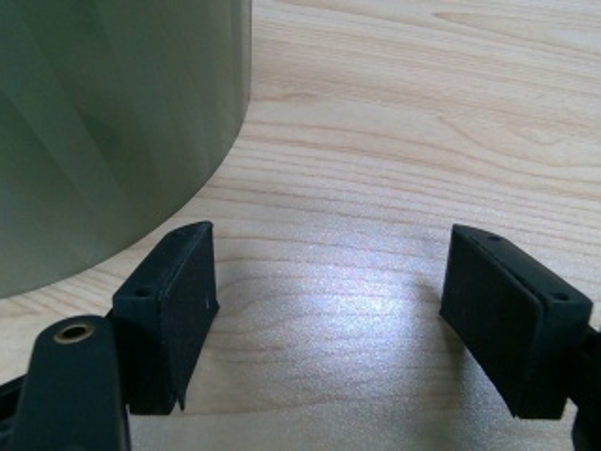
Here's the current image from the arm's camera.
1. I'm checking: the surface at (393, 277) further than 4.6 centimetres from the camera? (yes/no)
yes
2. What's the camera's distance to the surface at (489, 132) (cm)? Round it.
roughly 14 centimetres
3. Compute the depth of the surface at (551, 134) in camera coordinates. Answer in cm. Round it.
roughly 14 centimetres
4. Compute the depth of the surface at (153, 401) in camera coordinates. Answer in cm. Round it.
roughly 7 centimetres
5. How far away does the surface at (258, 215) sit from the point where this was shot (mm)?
roughly 122 millimetres
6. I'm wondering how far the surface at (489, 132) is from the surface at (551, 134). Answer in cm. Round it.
roughly 2 centimetres
